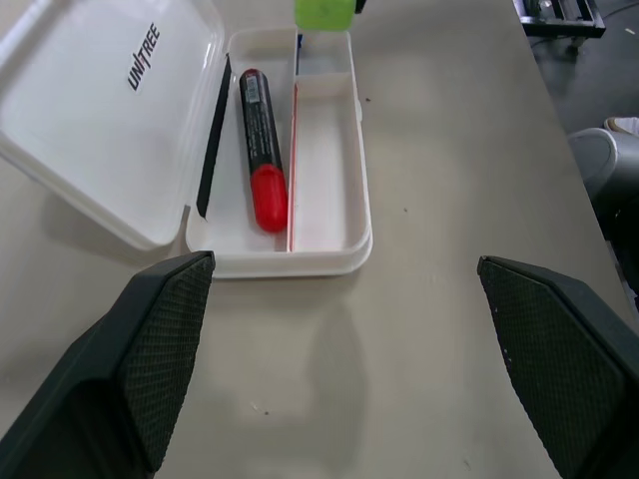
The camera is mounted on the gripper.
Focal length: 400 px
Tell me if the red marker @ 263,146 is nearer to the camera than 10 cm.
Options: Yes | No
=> No
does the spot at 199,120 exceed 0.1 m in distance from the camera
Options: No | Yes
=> Yes
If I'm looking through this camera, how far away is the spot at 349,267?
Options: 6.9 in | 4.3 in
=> 6.9 in
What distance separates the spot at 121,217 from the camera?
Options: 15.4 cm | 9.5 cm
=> 15.4 cm
